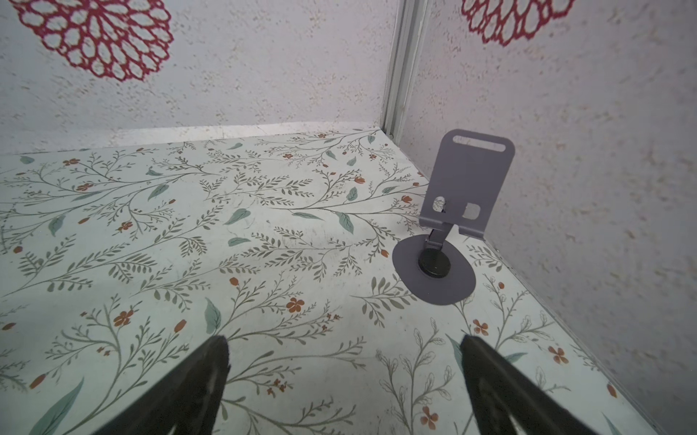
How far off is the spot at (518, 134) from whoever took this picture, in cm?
29.9 cm
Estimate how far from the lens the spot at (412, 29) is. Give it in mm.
429 mm
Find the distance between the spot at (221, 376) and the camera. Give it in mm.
90 mm
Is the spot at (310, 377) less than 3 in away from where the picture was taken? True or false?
false
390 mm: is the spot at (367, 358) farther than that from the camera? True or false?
false
